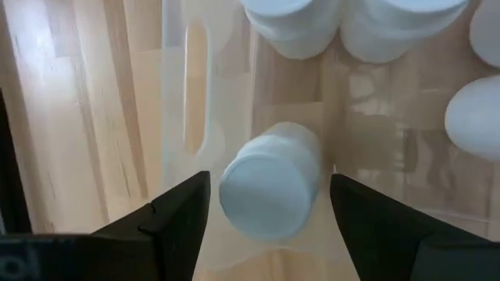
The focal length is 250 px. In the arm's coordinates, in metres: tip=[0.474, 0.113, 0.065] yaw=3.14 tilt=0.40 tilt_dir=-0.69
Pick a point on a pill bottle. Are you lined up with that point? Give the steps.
Pill bottle: pixel (269, 185)
Where the gripper would land: (274, 186)
Offset right in the image ≈ 0.002 m
Offset up in the image ≈ 0.005 m
Image right, in the arm's axes = (cos(yaw), sin(yaw)) = (cos(3.14), sin(3.14)) = (-1.000, 0.002)
Image up, in the arm's axes = (-sin(yaw), cos(yaw)) = (-0.002, -1.000)
Move = offset right · image right + offset up · image up = 0.002 · (-1.000, 0.002) + 0.005 · (-0.002, -1.000) = (-0.002, -0.005) m
New position = tip + move = (0.474, 0.113) + (-0.002, -0.005) = (0.472, 0.108) m
Length of the move = √((-0.002)² + (-0.005)²) = 0.005 m
Lined up (within 0.02 m)? 0.005 < 0.02, so yes
